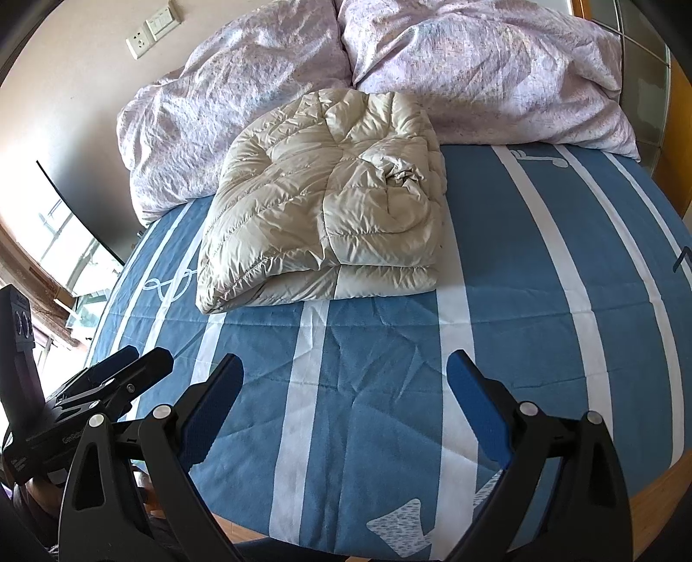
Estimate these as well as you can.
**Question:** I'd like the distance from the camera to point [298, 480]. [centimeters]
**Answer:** 16.8

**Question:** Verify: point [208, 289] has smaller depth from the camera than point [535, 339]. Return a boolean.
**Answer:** False

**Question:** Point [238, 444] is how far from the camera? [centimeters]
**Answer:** 19.7

